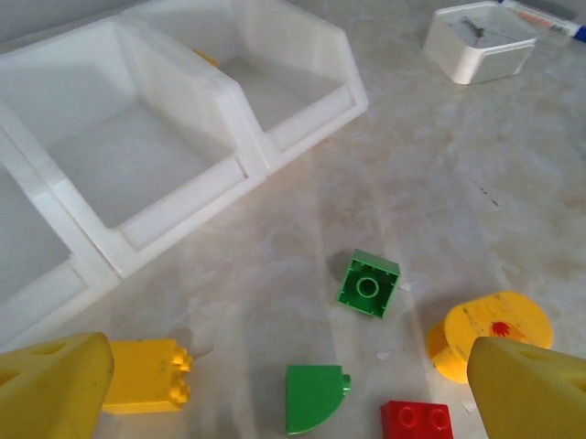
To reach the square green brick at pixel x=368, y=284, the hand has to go right.
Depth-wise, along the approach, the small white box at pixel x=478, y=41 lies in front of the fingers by 14.0 in.
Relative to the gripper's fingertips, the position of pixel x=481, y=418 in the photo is lower.
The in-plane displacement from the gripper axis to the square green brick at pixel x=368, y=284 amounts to 2.0 in to the right and 2.6 in down.
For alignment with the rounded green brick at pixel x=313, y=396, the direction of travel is right.
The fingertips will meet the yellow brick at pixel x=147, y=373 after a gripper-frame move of 2.9 in to the left, 3.1 in down and 2.4 in forward.
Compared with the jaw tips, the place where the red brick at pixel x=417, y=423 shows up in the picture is lower.
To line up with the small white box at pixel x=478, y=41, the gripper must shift right.
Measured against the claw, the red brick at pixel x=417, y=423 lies right.
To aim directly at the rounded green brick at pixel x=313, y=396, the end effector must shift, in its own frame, down.
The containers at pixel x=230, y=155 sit 7.2 in from the gripper's fingertips.
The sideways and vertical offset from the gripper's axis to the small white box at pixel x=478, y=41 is 7.8 in to the right and 3.1 in up.
